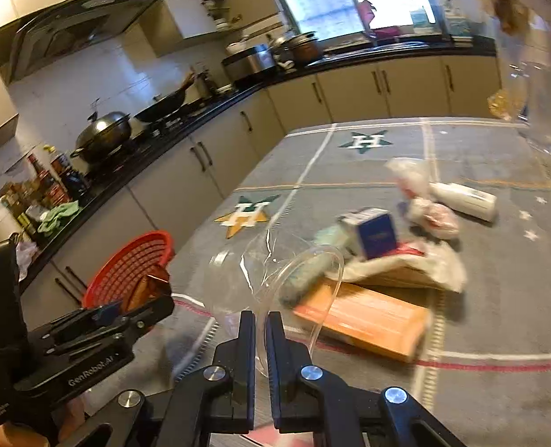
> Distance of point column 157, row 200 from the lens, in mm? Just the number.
1006
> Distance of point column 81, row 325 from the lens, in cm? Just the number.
17.9
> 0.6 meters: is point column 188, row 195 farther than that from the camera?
yes
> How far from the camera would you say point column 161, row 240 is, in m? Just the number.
0.471
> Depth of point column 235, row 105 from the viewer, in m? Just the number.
1.386
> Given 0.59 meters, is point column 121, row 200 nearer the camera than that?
no
